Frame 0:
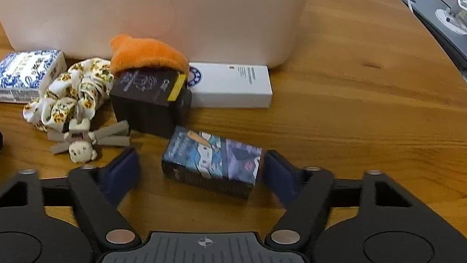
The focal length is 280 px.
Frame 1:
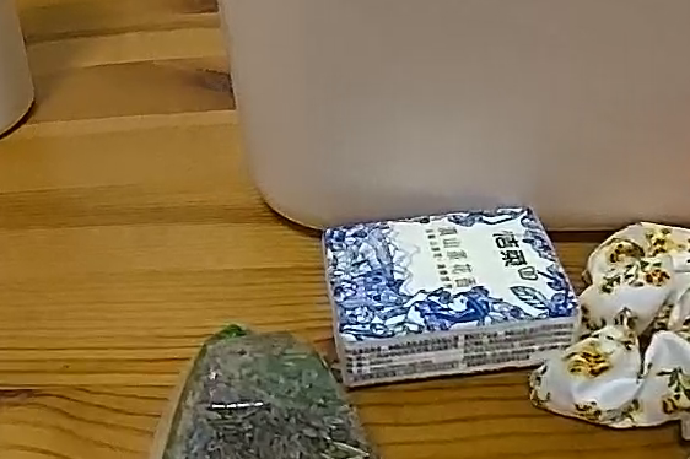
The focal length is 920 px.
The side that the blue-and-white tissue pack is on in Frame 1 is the right.
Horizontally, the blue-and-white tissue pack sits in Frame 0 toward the left.
